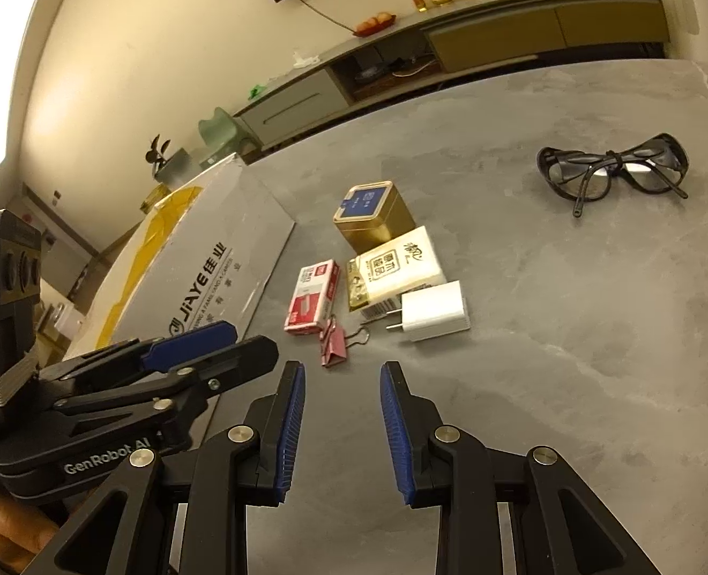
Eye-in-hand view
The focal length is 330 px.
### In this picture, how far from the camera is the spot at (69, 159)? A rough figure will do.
Around 238 cm

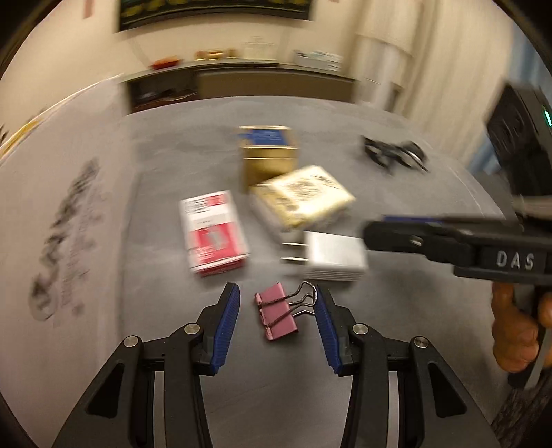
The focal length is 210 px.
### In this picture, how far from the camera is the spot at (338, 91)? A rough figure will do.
Around 131 cm

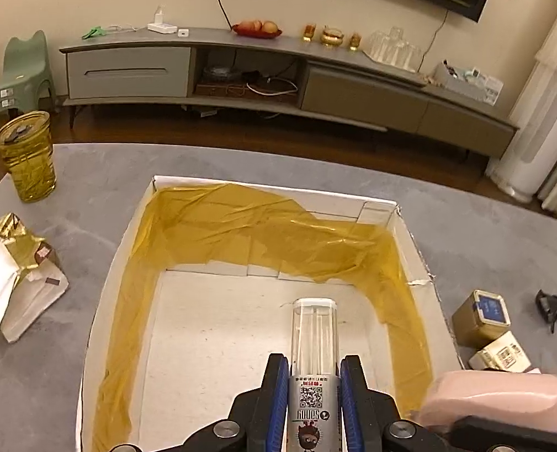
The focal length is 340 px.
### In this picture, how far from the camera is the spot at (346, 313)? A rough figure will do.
Around 34 cm

